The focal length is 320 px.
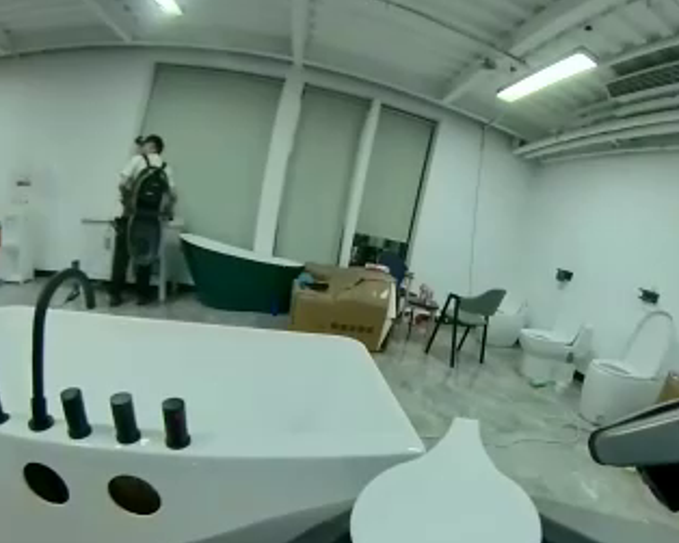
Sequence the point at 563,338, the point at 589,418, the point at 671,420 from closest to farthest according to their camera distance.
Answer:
the point at 671,420
the point at 589,418
the point at 563,338

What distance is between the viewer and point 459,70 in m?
3.301

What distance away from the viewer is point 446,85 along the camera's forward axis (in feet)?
12.144

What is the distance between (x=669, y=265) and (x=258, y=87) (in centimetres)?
475.7

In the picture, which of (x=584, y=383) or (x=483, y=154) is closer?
(x=584, y=383)

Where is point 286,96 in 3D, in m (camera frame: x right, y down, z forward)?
(-0.687, -2.080, 3.907)

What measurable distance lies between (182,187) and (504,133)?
415.8 cm

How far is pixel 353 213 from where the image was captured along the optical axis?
13.494 feet

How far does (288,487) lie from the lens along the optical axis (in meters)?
0.566

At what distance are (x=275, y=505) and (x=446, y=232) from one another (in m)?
4.047

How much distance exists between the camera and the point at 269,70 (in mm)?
3860

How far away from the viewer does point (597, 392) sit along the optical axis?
1791 millimetres

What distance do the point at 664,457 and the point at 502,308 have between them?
4.019m

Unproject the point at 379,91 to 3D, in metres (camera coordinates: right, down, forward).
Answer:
(0.406, -2.258, 3.989)

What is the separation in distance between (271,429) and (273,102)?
3864mm

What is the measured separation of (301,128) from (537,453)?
4.145 m

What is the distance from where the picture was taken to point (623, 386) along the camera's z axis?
5.488 ft

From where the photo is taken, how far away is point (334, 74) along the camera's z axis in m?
3.927

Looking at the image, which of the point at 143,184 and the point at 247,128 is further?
the point at 247,128

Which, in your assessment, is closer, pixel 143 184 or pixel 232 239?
pixel 143 184

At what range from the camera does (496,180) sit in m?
4.161

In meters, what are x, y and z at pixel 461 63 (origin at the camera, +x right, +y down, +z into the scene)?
(1.160, -2.280, 3.162)

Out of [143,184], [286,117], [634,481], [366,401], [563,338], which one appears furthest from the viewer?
[286,117]
